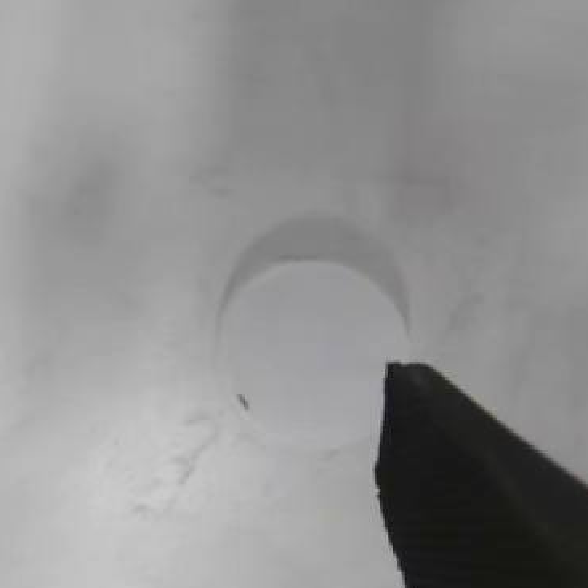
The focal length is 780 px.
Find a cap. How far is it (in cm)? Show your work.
Pixel: (311, 329)
Endpoints: (285, 445), (341, 221)
Size in the image = sqrt((341 - 285)**2 + (445 - 221)**2) = 231 px
Actual size ~ 4.6 cm
Distance = focal length * actual size / size in the image = 780 * 4.6 / 231 = 15.5 cm
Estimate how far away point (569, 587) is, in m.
0.07
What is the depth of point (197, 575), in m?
0.16
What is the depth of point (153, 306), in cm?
15.4
